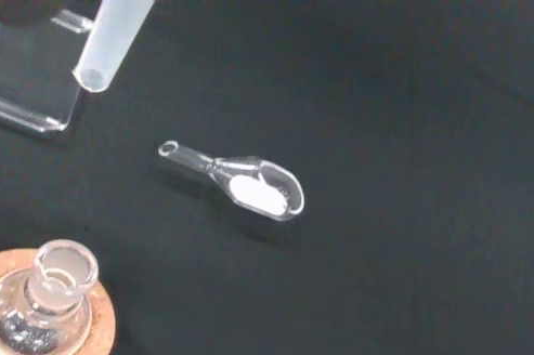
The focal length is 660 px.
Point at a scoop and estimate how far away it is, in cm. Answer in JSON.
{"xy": [255, 183], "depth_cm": 45.8}
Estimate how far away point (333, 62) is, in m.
0.579
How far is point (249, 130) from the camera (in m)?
0.494
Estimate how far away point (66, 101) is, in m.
0.422
